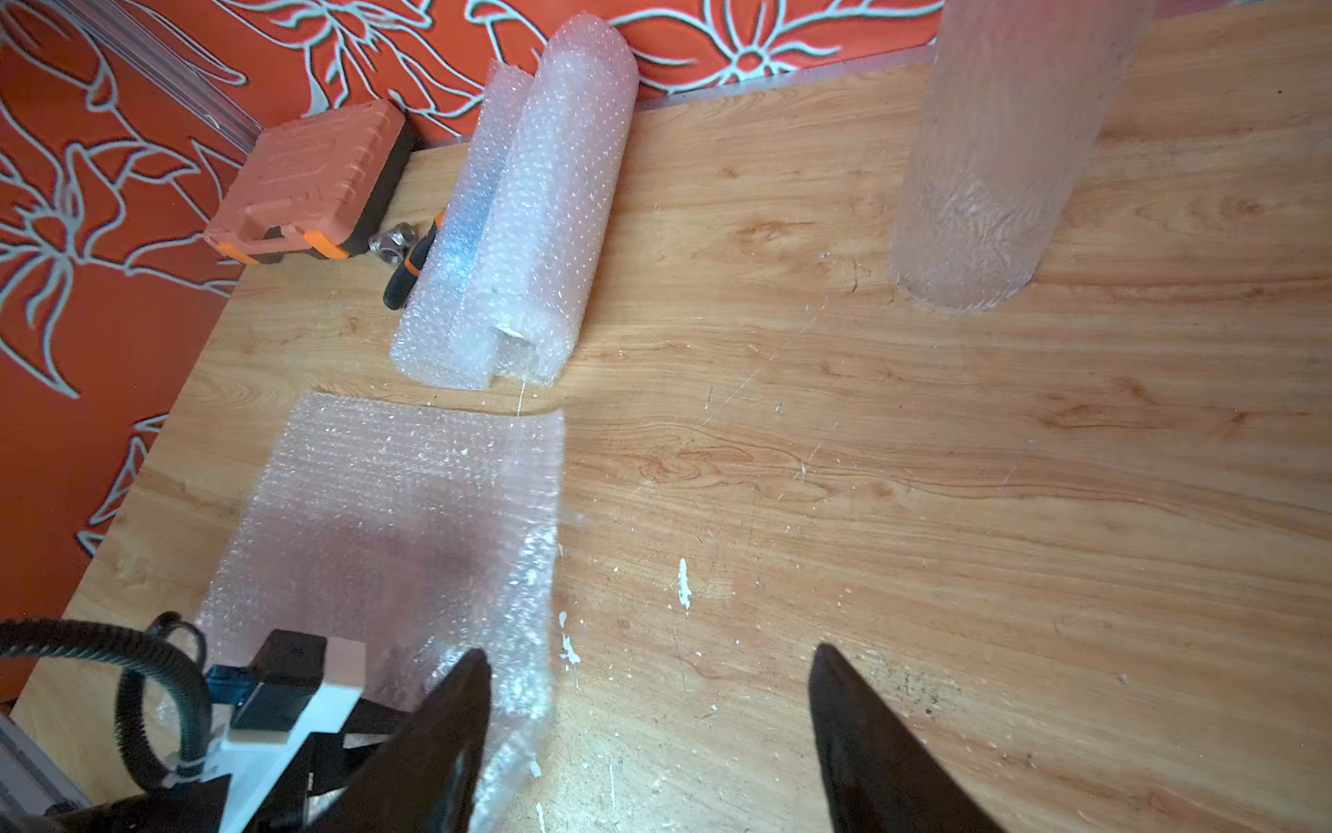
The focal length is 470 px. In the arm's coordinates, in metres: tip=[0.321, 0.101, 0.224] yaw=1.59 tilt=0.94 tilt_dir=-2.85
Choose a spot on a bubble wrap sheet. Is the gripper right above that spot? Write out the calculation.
Bubble wrap sheet: at (497, 322)
Going straight down, the gripper lands at: (776, 650)
Offset right in the picture ≈ -0.173 m
Offset up in the picture ≈ 0.201 m
Picture right, in the arm's axes = (cos(yaw), sin(yaw)) = (cos(1.59), sin(1.59)) = (-0.019, 1.000)
Picture up, in the arm's axes = (-sin(yaw), cos(yaw)) = (-1.000, -0.019)
Move = offset right · picture right + offset up · picture up = -0.173 · (-0.019, 1.000) + 0.201 · (-1.000, -0.019) = (-0.198, -0.177) m
Goal = tip + move = (0.321, 0.101) + (-0.198, -0.177) = (0.123, -0.076) m
Distance to move = √((-0.198)² + (-0.177)²) = 0.266 m
Lined up (within 0.02 m)? 0.266 ≥ 0.02, so no
